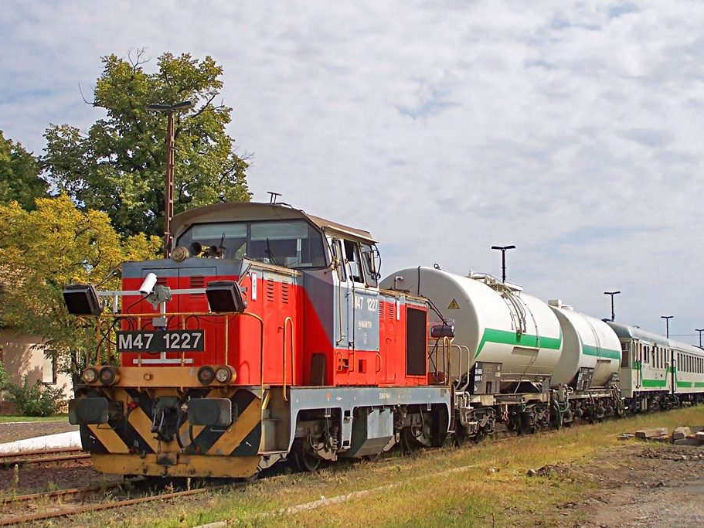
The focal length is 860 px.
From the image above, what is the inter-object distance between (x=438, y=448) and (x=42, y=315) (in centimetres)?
1701

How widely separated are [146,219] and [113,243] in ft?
22.5

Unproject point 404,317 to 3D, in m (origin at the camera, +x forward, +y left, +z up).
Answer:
(13.73, -0.84, -0.85)

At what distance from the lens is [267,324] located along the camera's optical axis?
1033cm

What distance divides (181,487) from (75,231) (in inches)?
768

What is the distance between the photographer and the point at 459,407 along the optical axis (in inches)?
622

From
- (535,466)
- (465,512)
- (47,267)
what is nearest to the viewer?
(465,512)

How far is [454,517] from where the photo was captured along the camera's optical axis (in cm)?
861

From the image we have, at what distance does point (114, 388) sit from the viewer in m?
10.0

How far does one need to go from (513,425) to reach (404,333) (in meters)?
7.36

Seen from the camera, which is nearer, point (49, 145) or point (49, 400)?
point (49, 400)

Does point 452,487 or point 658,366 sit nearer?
point 452,487

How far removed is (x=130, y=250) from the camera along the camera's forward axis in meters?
28.6

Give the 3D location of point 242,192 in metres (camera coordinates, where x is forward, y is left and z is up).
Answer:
(35.55, 4.54, 2.97)

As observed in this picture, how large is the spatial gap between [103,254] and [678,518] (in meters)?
22.5

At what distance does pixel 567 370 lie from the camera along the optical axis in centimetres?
2201

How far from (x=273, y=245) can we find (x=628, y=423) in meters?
16.0

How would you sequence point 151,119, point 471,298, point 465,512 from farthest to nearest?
point 151,119
point 471,298
point 465,512

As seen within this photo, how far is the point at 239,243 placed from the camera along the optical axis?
1124 centimetres

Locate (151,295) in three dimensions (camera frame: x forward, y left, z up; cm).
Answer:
(979, 229, -36)

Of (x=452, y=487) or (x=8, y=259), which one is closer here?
(x=452, y=487)

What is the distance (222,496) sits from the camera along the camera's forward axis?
933 cm

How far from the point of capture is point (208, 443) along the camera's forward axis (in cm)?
970
